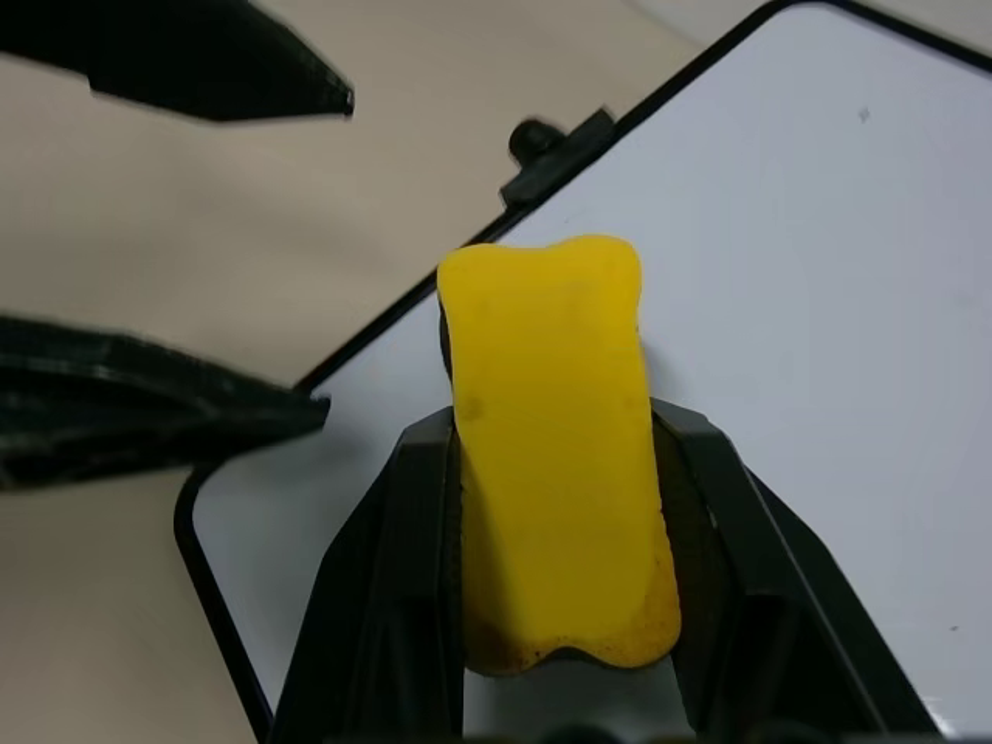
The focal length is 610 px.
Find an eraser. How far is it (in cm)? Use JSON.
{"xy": [557, 467], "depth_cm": 8.7}
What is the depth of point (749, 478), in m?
0.075
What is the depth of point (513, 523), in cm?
8.4
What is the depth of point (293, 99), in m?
0.110
